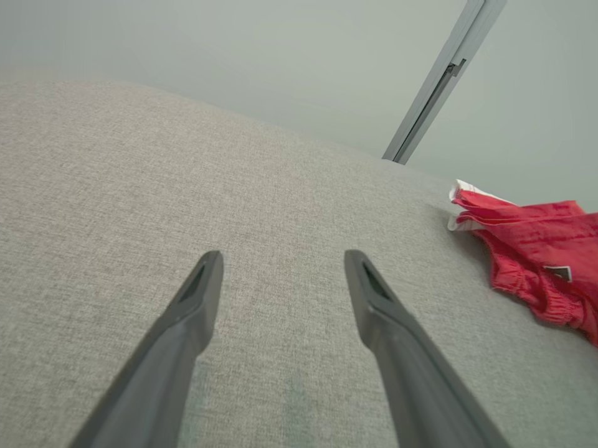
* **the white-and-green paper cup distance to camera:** No white-and-green paper cup visible
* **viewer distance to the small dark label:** 9.5 in
